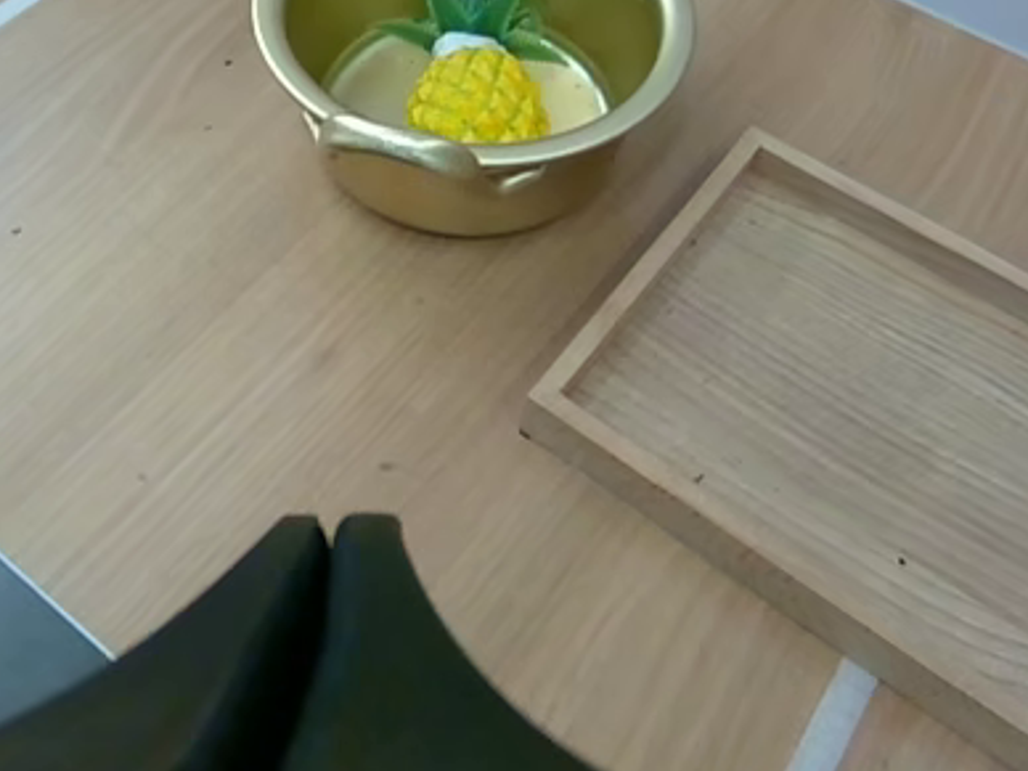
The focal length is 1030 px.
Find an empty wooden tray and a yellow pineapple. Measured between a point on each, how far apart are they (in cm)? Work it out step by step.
Empty wooden tray: at (976, 486), depth: about 34.7 cm
Yellow pineapple: at (472, 83), depth: about 37.9 cm
Difference across the image: about 22.2 cm
Depth difference = 37.9 - 34.7 = 3.2 cm
Straight-line distance = sqrt(difference across the image^2 + depth difference^2) = sqrt(22.2^2 + 3.2^2) = 22.4 cm
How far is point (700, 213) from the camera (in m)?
0.391
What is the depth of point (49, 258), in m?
0.400
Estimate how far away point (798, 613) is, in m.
0.322
